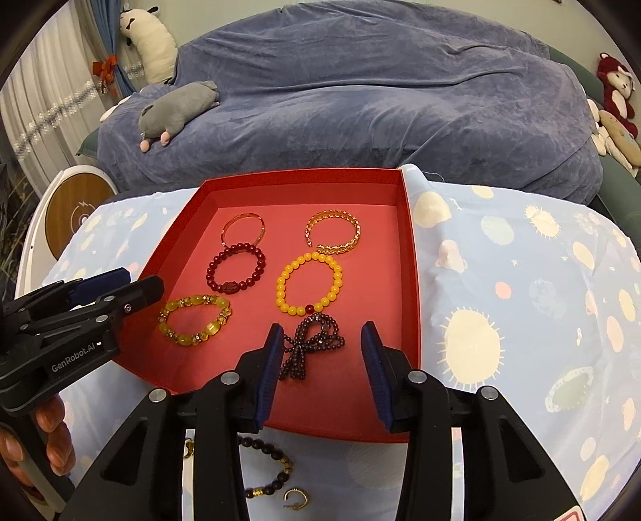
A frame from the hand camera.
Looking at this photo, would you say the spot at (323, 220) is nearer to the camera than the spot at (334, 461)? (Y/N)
N
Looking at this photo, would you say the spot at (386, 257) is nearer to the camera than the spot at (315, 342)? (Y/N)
N
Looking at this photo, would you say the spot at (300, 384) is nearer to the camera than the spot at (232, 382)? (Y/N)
N
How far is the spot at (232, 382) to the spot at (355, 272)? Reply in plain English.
Around 16.6 cm.
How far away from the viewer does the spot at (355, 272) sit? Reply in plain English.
Approximately 22.3 cm.
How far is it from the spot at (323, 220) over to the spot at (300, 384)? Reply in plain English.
roughly 17.2 cm
